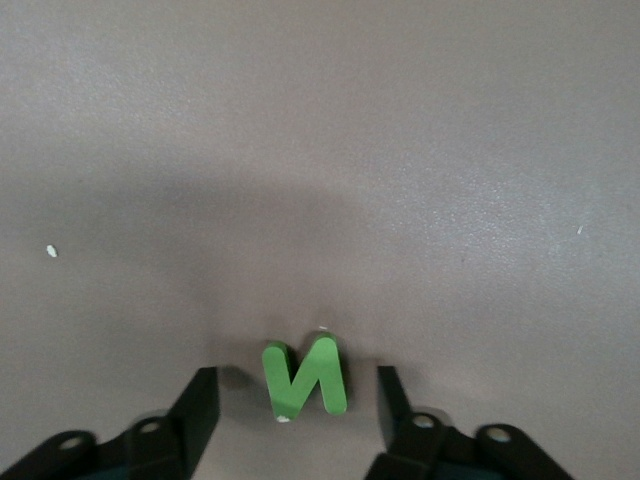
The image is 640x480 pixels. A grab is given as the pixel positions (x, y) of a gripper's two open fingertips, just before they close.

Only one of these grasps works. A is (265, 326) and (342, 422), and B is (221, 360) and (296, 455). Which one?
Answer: A

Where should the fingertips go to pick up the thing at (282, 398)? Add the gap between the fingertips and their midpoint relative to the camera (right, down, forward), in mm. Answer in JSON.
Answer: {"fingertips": [[241, 383], [369, 365]], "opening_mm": 53, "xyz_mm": [-7, 54, 158]}

